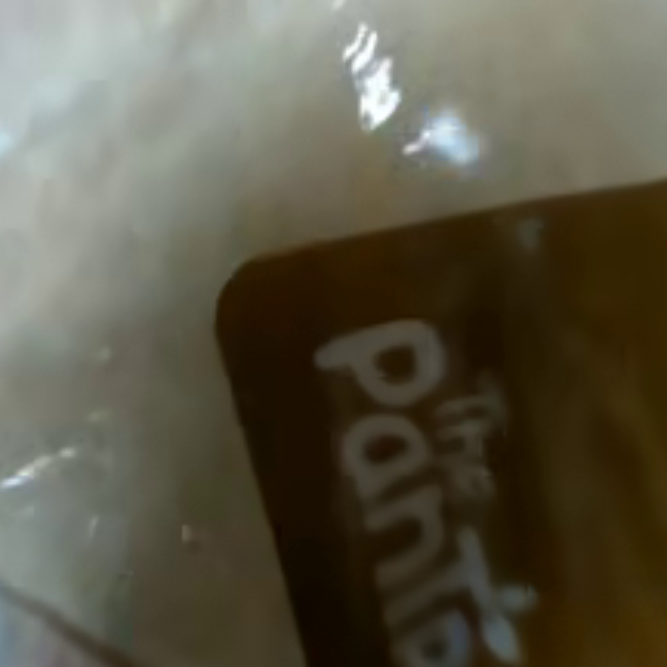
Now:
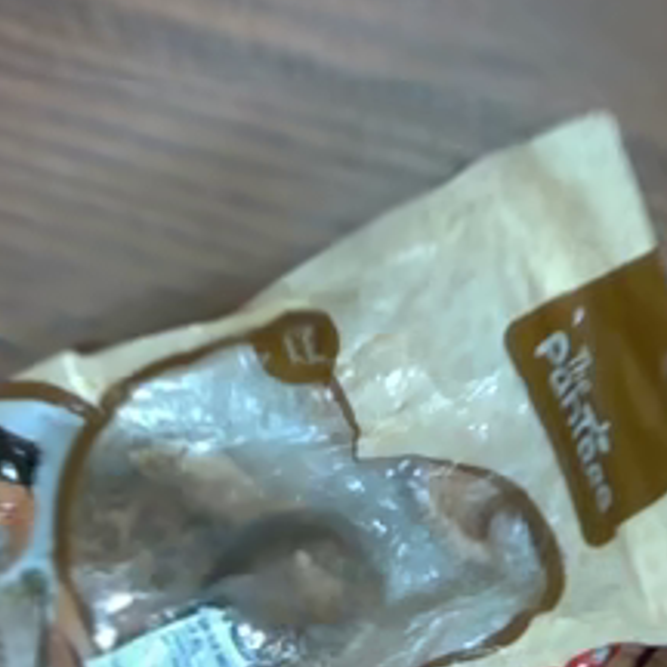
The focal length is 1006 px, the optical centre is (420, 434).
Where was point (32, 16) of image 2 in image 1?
out of view
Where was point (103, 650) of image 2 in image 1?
out of view
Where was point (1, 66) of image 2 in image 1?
out of view
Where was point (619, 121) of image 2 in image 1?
out of view
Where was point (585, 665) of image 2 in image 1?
out of view
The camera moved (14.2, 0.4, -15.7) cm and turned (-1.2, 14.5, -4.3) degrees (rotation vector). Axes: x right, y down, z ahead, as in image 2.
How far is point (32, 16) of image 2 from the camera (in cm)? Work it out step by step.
Match in image 1: out of view, so can't triangulate
Estimated depth ~ 26.5 cm
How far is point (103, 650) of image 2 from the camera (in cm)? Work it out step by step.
Match in image 1: out of view, so can't triangulate
Estimated depth ~ 26.8 cm
